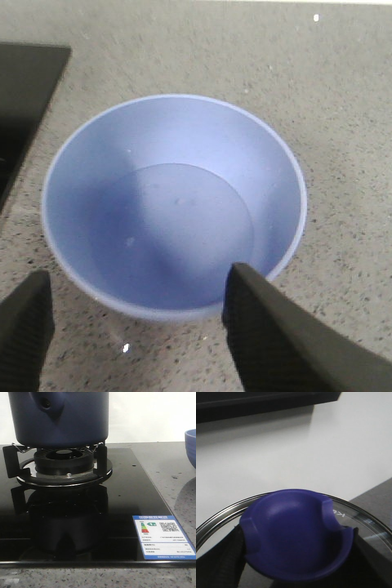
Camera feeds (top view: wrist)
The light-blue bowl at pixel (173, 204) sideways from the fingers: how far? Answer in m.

0.026 meters to the right

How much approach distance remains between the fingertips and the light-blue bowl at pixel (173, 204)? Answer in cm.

17.0 centimeters

